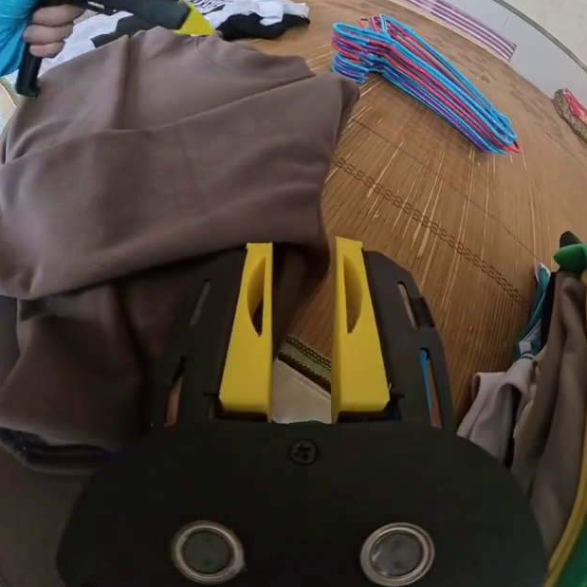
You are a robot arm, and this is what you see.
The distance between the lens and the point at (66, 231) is 16 cm.
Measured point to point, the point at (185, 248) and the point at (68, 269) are 9 cm apart.
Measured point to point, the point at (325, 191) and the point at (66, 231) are 24 cm apart.
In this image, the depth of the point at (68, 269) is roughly 15 cm.
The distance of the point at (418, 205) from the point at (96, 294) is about 32 cm.
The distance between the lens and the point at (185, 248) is 17 cm.
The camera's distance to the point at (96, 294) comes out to 15 cm.
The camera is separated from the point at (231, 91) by 25 cm.
